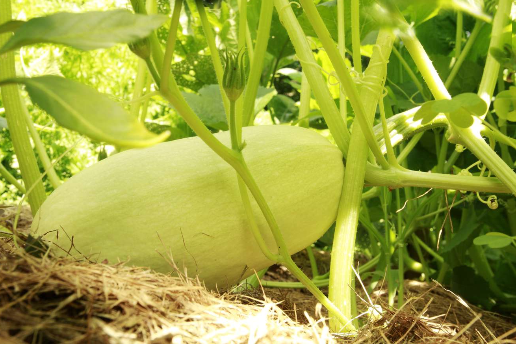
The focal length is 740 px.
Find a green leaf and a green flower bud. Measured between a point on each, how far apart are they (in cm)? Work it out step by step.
Green leaf: pixel (84, 29), depth ≈ 42.0 cm
Green flower bud: pixel (234, 75), depth ≈ 48.8 cm
Offset in the image plane ≈ 8.8 cm
Depth offset = 48.8 - 42.0 = 6.8 cm
Straight-line distance = sqrt(offset in the image plane^2 + depth offset^2) = sqrt(8.8^2 + 6.8^2) = 11.1 cm
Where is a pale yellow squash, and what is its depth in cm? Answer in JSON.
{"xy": [195, 203], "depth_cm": 57.1}
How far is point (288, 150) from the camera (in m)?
0.609
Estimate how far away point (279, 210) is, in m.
0.584
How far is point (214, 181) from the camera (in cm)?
58.0
